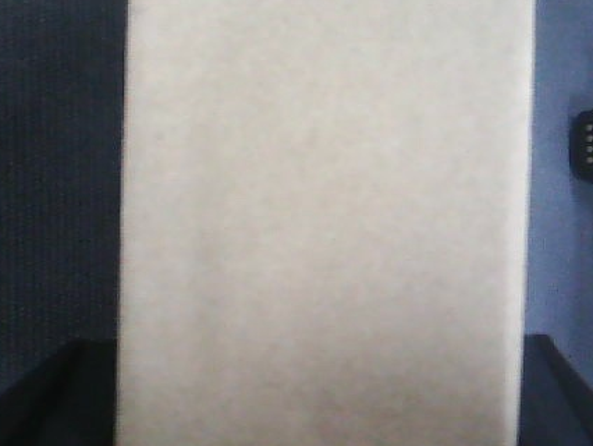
What's the distance from my viewpoint to the point at (340, 252)?
Looks like 7.0 cm.
distance camera the point at (125, 416)
The camera is 7.6 cm from the point at (125, 416).
is the point at (74, 244) nearer to camera compared to the point at (279, 354)
no
How far from the point at (519, 159) is the point at (125, 416)?
Roughly 5.1 cm in a straight line.
